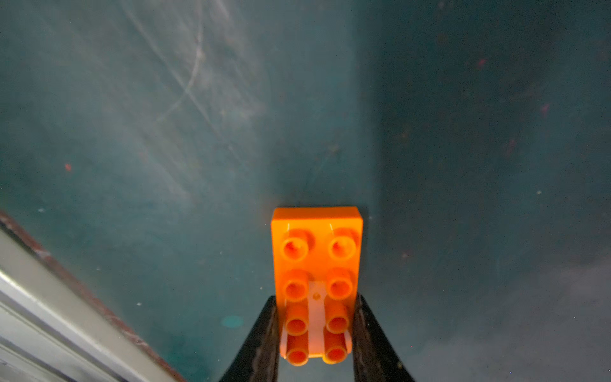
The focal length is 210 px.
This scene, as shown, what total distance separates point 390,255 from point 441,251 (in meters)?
0.025

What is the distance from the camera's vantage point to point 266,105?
0.065 m

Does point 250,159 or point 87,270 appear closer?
point 250,159

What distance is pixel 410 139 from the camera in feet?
0.240

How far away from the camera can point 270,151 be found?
0.072m

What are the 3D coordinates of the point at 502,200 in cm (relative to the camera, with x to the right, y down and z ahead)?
(8.2, 0.5, 8.9)

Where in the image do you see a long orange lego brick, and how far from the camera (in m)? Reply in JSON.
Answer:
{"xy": [316, 251], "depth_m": 0.078}

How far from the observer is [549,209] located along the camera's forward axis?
0.306ft

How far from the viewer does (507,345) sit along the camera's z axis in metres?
0.158

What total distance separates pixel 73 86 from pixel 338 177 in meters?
0.082

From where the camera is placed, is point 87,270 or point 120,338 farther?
point 120,338

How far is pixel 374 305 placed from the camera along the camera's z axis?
12.1 centimetres

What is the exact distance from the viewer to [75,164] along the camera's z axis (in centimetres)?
7.0

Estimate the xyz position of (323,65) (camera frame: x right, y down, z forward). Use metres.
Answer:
(0.005, -0.033, 0.061)

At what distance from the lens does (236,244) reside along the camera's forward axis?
3.63 inches

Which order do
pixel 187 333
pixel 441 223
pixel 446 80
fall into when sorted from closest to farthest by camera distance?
pixel 446 80 → pixel 441 223 → pixel 187 333

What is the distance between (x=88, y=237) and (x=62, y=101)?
0.051m

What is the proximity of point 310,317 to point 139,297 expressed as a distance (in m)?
0.086
